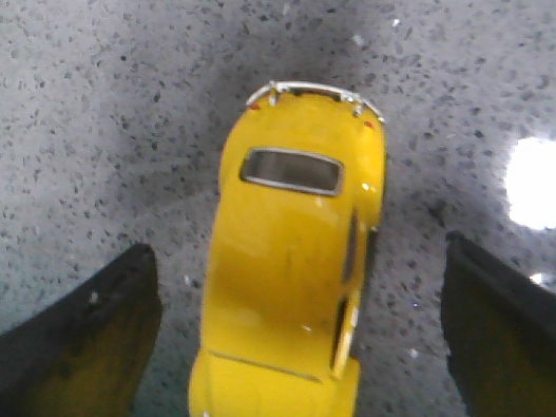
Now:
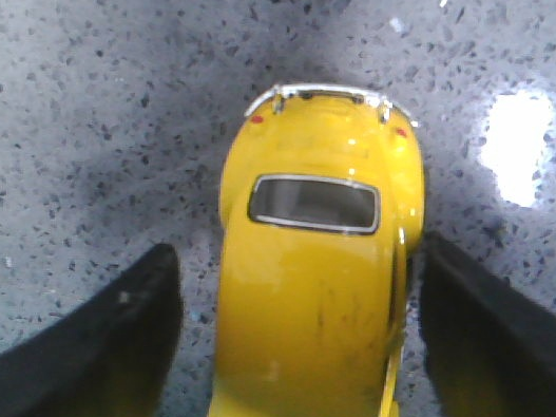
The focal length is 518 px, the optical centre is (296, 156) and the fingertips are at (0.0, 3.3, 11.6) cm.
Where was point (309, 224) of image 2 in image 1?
[286, 185]
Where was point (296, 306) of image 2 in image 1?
[271, 249]
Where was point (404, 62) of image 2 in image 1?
[364, 70]
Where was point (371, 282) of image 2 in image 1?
[331, 233]
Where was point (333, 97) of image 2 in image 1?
[317, 95]
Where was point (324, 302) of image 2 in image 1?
[292, 246]
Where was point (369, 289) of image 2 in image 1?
[329, 239]
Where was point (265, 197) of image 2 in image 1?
[253, 164]
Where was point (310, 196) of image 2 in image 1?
[289, 165]
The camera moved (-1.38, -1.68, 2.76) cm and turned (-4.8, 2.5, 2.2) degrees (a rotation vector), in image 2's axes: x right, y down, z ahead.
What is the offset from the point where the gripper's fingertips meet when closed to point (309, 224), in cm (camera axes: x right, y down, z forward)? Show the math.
Match in image 1: (286, 185)
Lens distortion: small
Without the rotation = (286, 185) rotated by (4.8, -2.5, -2.2) degrees = (264, 142)
Parallax in y = 142 - 224 = -82 px
Pixels from centre = 142 - 156 = -14 px
Depth = (focal length × move down - pixels from centre × move ahead) / parallax = (518 × (-1.68) - (-14) × 2.76) / (-82) = (-870.24 - (-38.64)) / (-82) = -831.6 / (-82) = 10.1 cm
Right of the camera = (x - centre x) × depth / focal length = (309 - 296) × 10.1 / 518 = 0.3 cm
Down from the camera = (y - centre y) × depth / focal length = (224 - 156) × 10.1 / 518 = 1.3 cm
Offset = (right, down, depth) - fingertips = (0.3, 1.3, 10.1) - (0.0, 3.3, 11.6) = (0.3, -2.0, -1.5) cm
Is that point where the fingertips would close? no
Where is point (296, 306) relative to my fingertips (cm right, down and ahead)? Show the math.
Match in image 1: (271, 249)
Lens distortion: small
Without the rotation = (271, 249) rotated by (4.8, -2.5, -2.2) degrees = (251, 206)
Parallax in y = 206 - 306 = -100 px
Pixels from centre = 206 - 156 = 50 px
Depth = (focal length × move down - pixels from centre × move ahead) / parallax = (518 × (-1.68) - 50 × 2.76) / (-100) = (-870.24 - 138) / (-100) = -1008.24 / (-100) = 10.1 cm
Right of the camera = (x - centre x) × depth / focal length = (296 - 296) × 10.1 / 518 = 0.0 cm
Down from the camera = (y - centre y) × depth / focal length = (306 - 156) × 10.1 / 518 = 2.9 cm
Offset = (right, down, depth) - fingertips = (0.0, 2.9, 10.1) - (0.0, 3.3, 11.6) = (0.0, -0.4, -1.5) cm
Is that point where the fingertips would close? yes
